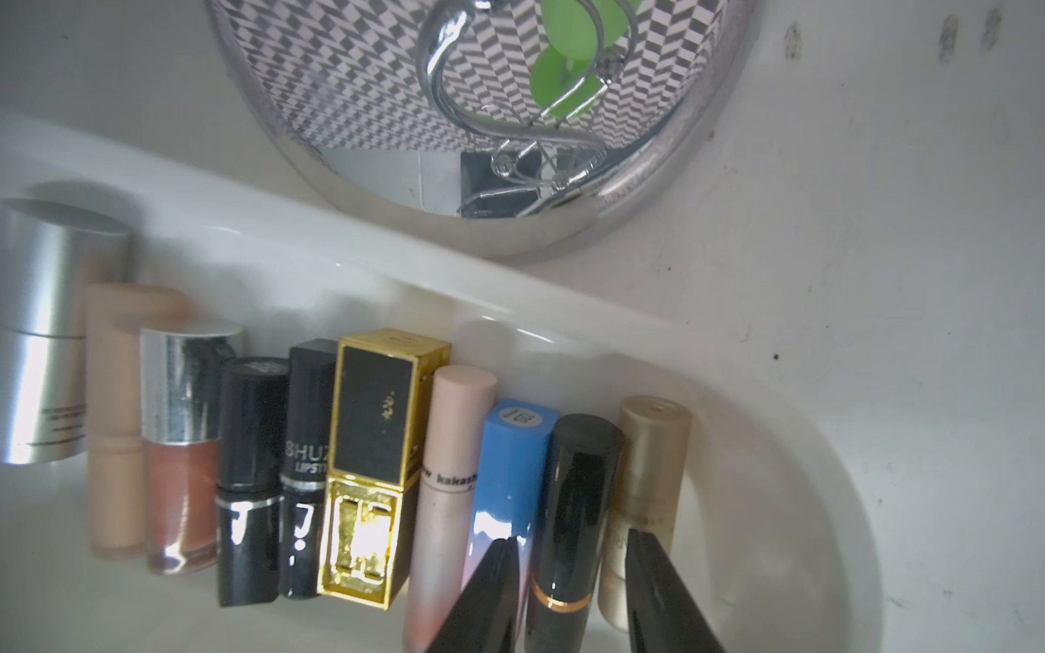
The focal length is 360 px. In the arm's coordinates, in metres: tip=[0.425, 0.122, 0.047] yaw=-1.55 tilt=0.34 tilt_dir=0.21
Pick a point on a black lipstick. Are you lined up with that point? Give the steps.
Black lipstick: at (582, 481)
Going straight down, the gripper lands at: (568, 529)
Offset right in the image: about 0.004 m
Offset up in the image: about 0.014 m
Image right, in the arm's axes = (cos(yaw), sin(yaw)) = (cos(-1.55), sin(-1.55)) = (0.021, -1.000)
Image up, in the arm's axes = (-sin(yaw), cos(yaw)) = (1.000, 0.021)
Move = offset right * image right + offset up * image up = 0.004 * (0.021, -1.000) + 0.014 * (1.000, 0.021) = (0.014, -0.004) m
Target = tip + move = (0.425, 0.122) + (0.014, -0.004) = (0.439, 0.118) m
Length of the move = sqrt(0.014^2 + (-0.004)^2) = 0.015 m
Lined up (within 0.02 m)? 0.015 < 0.02, so yes
